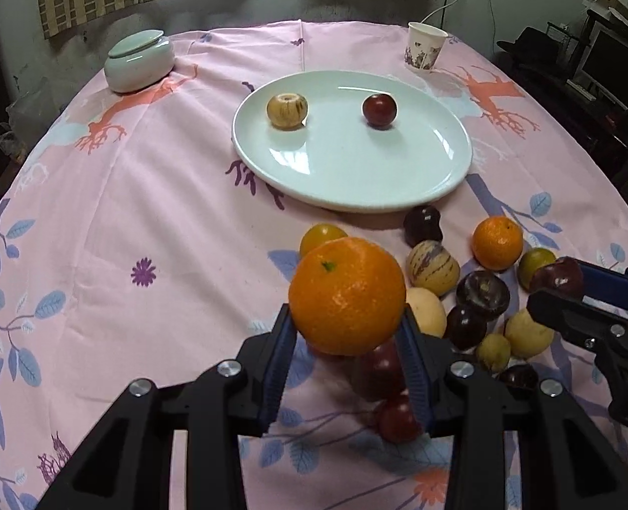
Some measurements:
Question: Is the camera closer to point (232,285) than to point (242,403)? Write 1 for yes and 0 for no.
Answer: 0

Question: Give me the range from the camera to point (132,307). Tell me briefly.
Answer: Roughly 21.1 cm from the viewpoint.

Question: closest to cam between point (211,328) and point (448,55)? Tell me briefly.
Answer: It looks like point (211,328) is nearer.

